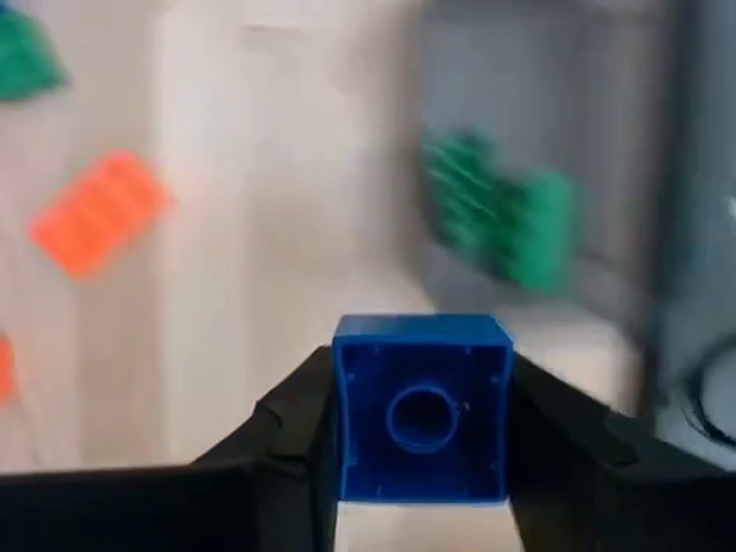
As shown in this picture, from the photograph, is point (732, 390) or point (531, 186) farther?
point (732, 390)

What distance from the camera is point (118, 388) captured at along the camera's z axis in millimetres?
286

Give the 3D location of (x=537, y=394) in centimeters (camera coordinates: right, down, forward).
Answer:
(2.7, 1.9, 8.0)

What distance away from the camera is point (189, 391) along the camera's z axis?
292 mm

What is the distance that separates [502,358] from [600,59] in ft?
0.930

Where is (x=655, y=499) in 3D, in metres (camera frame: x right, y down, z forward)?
(0.030, 0.023, 0.051)

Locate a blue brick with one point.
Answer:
(422, 407)

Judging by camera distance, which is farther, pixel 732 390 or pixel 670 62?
pixel 732 390

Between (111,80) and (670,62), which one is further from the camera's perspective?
(670,62)

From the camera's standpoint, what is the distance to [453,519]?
0.330 meters

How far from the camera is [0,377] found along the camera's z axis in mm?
265

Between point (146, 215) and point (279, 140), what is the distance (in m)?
0.082

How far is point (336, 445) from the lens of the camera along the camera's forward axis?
80 mm

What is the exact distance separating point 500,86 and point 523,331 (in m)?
0.151

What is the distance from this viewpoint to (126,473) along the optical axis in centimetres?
3.5

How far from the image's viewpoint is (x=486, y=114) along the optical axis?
0.294 meters

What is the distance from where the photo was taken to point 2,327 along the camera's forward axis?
0.271 m

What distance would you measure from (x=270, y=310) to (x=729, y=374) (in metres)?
0.313
